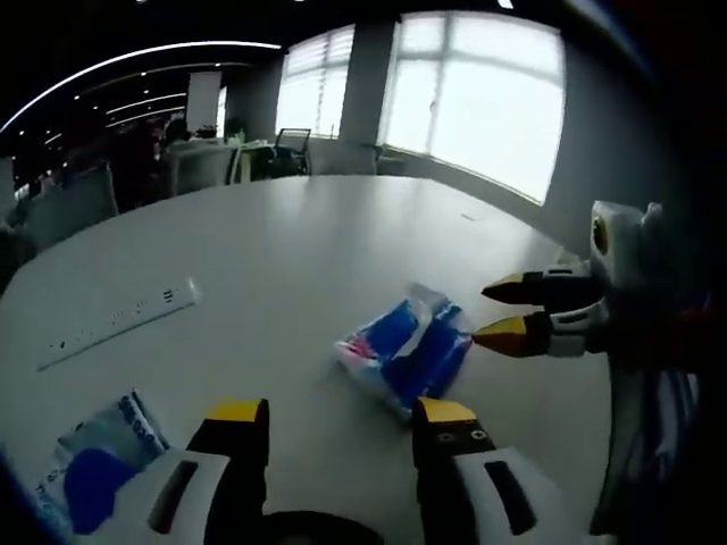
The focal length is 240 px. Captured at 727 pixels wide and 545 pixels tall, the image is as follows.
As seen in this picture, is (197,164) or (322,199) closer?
(322,199)

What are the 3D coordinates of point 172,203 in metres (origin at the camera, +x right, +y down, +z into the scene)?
(-0.590, -0.270, 0.577)

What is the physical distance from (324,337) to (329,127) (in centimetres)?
325.9

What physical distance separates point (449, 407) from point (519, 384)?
0.206 meters

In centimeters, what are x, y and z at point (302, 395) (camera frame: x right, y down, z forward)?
(-4.8, 9.8, 20.1)

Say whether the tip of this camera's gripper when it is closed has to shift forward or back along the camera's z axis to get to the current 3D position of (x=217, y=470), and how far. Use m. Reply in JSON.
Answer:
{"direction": "back", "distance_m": 0.079}

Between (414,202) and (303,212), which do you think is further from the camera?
(414,202)

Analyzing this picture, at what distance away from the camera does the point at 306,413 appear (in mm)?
187

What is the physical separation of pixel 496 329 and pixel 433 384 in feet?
0.233

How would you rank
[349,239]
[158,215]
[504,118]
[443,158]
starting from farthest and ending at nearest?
[443,158], [504,118], [158,215], [349,239]

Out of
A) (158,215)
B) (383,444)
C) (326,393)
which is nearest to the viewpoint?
(383,444)

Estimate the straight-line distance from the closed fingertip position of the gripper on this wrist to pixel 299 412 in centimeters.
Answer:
9.8

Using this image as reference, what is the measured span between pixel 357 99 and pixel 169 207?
2.533 metres

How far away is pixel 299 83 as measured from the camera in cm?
270.2

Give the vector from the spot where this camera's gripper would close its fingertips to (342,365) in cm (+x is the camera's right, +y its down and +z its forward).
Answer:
(-1.0, 2.6, 10.7)

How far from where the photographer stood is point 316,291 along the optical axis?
1.038ft

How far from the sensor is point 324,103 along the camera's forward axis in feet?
8.416

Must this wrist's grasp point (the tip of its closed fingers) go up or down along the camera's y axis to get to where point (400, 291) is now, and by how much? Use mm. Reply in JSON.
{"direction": "up", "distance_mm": 45}

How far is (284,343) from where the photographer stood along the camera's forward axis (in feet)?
0.802

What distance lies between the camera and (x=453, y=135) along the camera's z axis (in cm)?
166.5

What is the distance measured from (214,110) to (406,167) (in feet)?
12.800

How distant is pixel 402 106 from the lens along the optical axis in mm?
1882

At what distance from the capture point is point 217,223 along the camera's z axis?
46.1cm

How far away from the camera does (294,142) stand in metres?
2.414

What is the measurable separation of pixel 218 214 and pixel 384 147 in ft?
7.361

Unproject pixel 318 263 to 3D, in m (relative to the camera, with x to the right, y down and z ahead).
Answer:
(-0.057, -0.036, 0.367)

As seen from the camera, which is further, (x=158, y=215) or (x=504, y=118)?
(x=504, y=118)
